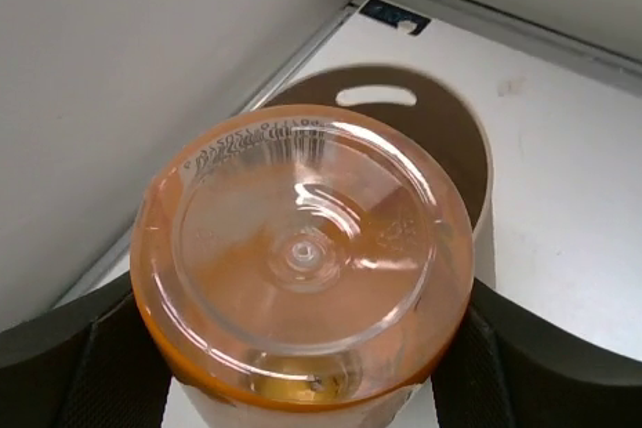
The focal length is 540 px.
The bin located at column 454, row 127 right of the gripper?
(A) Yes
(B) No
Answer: (A) Yes
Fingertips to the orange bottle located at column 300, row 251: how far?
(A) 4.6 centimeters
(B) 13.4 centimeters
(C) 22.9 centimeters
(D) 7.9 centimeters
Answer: (A) 4.6 centimeters
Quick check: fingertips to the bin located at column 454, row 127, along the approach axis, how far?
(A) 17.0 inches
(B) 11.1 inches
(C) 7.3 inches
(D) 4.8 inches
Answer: (C) 7.3 inches
